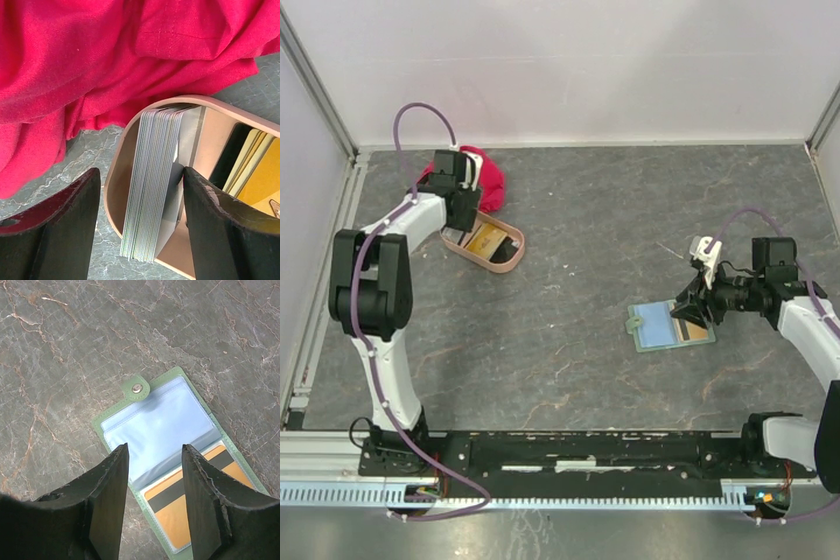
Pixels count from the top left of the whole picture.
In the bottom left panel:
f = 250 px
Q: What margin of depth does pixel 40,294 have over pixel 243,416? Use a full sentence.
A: The offset in depth of pixel 40,294 relative to pixel 243,416 is 2.5in.
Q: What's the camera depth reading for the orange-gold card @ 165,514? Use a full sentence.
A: The camera sees the orange-gold card @ 165,514 at a depth of 8.7in.
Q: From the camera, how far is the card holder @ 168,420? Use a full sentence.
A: The camera's distance to the card holder @ 168,420 comes out to 9.3in.
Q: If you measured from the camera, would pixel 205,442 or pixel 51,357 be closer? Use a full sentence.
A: Comparing pixel 205,442 and pixel 51,357, the smaller distance from the camera belongs to pixel 205,442.
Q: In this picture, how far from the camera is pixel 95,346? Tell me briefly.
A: Along the camera's viewing axis, pixel 95,346 is 10.8in out.
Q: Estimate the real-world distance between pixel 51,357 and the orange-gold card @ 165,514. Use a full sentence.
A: The distance separating pixel 51,357 and the orange-gold card @ 165,514 is roughly 7.9in.
